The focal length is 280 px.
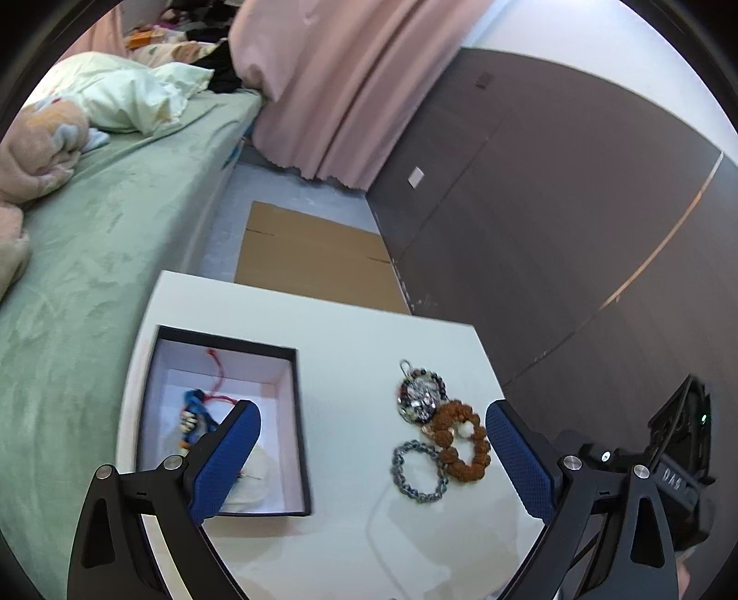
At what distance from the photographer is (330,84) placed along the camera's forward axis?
1.019 metres

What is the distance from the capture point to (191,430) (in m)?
0.140

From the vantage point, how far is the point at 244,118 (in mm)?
691

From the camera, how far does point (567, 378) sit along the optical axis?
0.561 meters

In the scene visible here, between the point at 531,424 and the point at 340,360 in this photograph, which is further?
the point at 531,424

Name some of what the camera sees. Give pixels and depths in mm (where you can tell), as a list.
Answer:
- green sheet (92, 240)
- grey bead bracelet (418, 471)
- dark wall (577, 208): 564 mm
- silver beaded charm bracelet (422, 397)
- black box (295, 397): 176 mm
- white table (351, 333): 312 mm

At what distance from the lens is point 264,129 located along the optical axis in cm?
115.3

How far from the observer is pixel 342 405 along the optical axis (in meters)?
0.252

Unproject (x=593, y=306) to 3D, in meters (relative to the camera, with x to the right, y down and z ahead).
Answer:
(0.527, -0.033, 0.521)

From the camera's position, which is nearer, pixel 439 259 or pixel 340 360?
pixel 340 360

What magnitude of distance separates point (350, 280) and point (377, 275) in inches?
5.95

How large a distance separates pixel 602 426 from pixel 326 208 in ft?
4.770

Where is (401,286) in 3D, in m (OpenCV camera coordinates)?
(0.129, -0.147, 1.226)

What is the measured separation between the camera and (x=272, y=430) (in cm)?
20.5

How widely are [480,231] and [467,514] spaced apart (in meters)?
0.854

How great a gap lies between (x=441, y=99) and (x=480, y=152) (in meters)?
0.541

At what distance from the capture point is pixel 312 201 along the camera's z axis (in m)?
1.361
